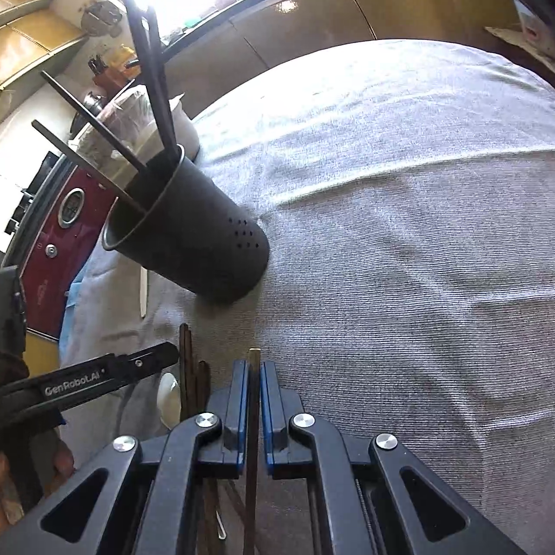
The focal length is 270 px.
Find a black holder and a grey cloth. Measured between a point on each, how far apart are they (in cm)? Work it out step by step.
Black holder: pixel (194, 237), depth: about 15.1 cm
Grey cloth: pixel (416, 183), depth: about 15.2 cm
Gap across the image: about 15.9 cm
Depth gap = 15.2 - 15.1 = 0.1 cm
Total distance = sqrt(gap across the image^2 + depth gap^2) = sqrt(15.9^2 + 0.1^2) = 15.9 cm
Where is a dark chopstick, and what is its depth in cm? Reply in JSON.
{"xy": [114, 141], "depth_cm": 15.3}
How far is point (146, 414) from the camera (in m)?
0.22
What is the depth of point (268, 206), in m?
0.23
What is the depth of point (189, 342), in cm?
21.3
